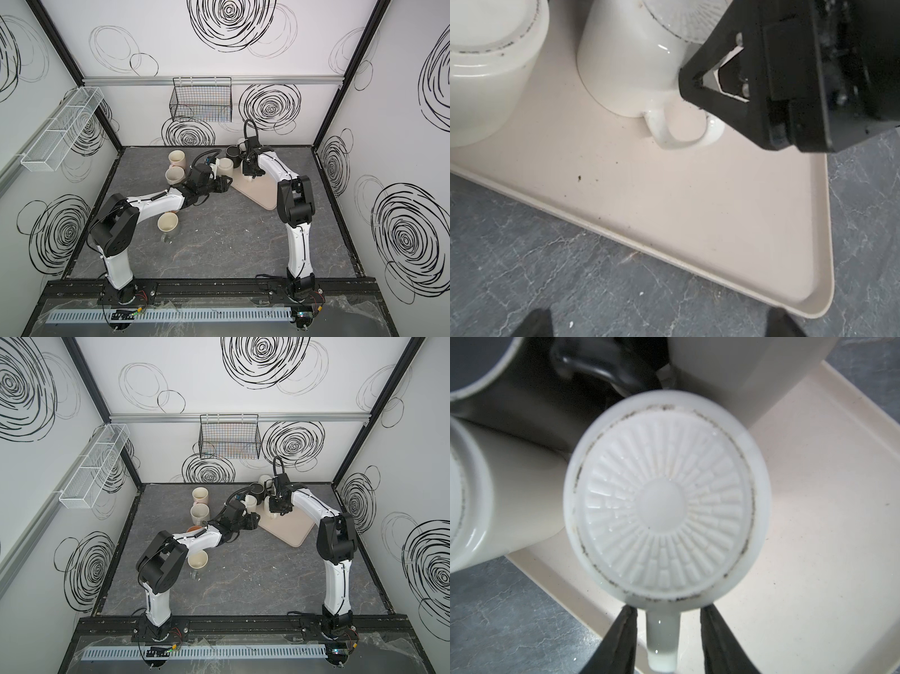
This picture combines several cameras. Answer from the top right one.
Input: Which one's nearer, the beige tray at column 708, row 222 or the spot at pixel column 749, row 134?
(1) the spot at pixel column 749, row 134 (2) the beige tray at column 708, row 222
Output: 1
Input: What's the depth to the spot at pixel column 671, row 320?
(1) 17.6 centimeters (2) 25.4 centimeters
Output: 2
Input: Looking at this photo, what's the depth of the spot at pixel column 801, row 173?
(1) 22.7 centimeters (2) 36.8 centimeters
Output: 2
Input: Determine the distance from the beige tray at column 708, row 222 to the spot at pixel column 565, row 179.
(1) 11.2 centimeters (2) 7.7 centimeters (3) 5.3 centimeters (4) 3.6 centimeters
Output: 1
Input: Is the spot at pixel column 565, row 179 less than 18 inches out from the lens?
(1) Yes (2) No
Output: 1
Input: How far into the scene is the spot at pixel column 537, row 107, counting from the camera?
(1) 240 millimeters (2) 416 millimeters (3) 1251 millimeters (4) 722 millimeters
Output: 1
